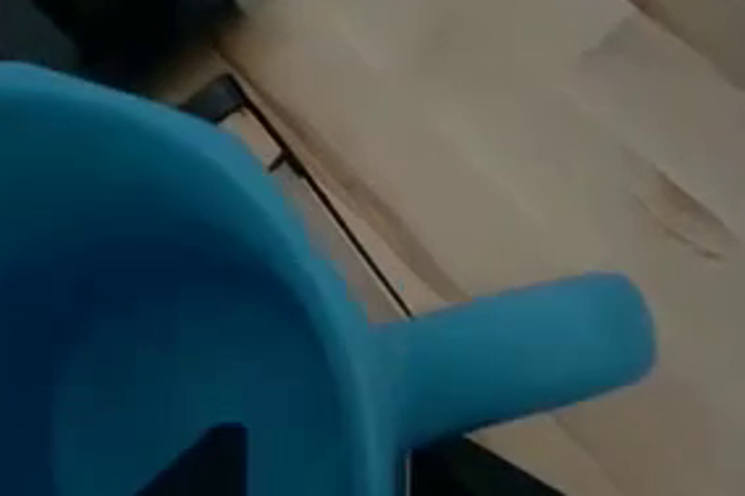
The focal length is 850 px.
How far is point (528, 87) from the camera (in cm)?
35.3
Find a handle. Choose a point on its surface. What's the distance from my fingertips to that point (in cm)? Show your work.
Where the fingertips would meet: at (346, 468), depth ≈ 11.0 cm
Handle: at (525, 345), depth ≈ 9.7 cm
Forward = object depth − fingertip depth = 9.7 − 11.0 = -1.3 cm
Right of the fingertips ≈ 1.9 cm
Down from the fingertips ≈ -1.6 cm
Total distance = √(forward² + right² + down²) = √((-1.3)² + 1.9² + (-1.6)²) = 2.8 cm
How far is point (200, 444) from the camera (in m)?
0.099
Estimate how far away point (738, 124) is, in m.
0.314
